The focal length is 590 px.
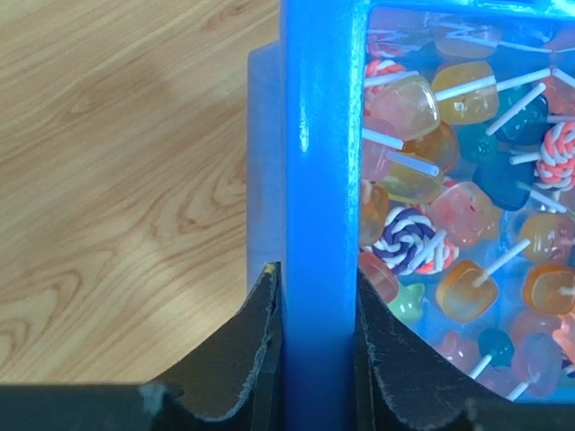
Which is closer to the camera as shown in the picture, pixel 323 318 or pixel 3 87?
pixel 323 318

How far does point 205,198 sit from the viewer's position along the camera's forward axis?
288mm

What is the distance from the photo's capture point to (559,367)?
22.8 centimetres

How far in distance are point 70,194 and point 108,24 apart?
78 mm

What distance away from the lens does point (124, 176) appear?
27.2 centimetres

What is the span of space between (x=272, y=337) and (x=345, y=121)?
0.038m

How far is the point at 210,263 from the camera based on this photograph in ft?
0.954

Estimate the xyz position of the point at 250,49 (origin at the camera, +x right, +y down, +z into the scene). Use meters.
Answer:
(-0.018, -0.083, 0.291)

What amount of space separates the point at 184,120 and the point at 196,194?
36 mm

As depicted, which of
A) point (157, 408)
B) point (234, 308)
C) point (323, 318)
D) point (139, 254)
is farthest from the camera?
point (234, 308)

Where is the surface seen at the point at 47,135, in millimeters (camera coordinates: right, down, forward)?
(-104, -35, 258)

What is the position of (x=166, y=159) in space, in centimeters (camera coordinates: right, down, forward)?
(-5.6, -2.6, 27.9)

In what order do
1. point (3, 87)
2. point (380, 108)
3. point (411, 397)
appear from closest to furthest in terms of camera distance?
point (411, 397)
point (380, 108)
point (3, 87)

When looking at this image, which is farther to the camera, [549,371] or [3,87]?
[3,87]

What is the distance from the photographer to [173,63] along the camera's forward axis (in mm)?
277

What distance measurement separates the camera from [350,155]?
0.099 m

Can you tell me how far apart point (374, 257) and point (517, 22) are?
4.07 inches

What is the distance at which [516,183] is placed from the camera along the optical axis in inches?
8.36

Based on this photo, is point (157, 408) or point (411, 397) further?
point (411, 397)

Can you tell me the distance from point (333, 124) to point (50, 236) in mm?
200

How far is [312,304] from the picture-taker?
101 mm

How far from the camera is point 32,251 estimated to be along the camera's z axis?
259 millimetres

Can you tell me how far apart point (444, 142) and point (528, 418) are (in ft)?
0.588
